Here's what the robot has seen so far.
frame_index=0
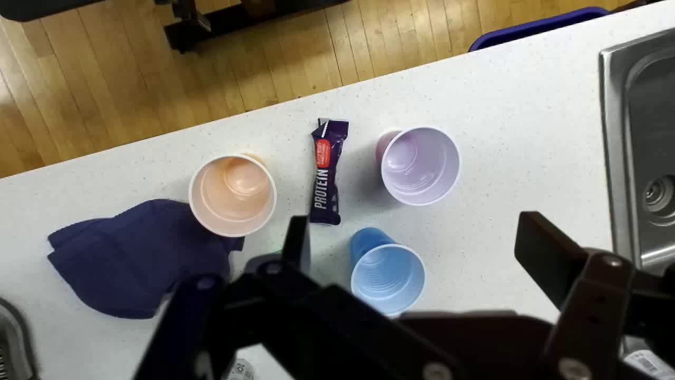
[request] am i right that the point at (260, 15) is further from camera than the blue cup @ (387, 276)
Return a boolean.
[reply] true
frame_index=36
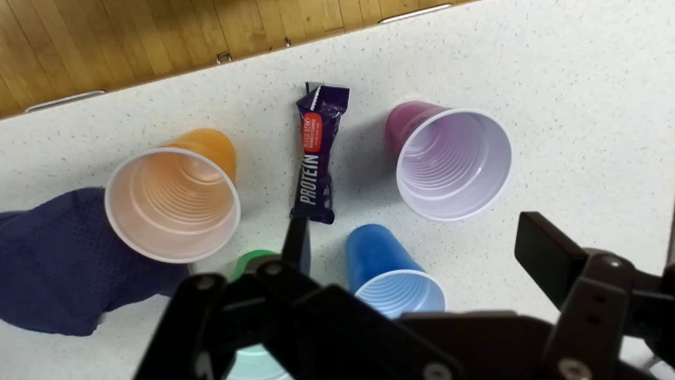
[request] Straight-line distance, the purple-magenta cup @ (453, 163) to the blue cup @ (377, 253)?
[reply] About 0.11 m.
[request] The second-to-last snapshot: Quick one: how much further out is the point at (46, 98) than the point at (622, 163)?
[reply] Roughly 0.71 m.
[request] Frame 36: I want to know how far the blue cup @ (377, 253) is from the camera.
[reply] 0.36 m or so.
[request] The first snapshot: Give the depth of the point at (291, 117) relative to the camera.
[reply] The point at (291, 117) sits about 0.52 m away.
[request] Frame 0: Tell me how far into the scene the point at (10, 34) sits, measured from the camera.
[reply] The depth is 1.24 m.
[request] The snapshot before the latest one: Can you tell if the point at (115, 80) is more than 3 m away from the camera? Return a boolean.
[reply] false
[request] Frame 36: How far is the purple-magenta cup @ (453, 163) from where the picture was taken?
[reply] Maybe 0.36 m.
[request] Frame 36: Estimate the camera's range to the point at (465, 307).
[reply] Around 0.51 m.
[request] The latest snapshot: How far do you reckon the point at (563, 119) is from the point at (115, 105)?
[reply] Roughly 0.45 m.
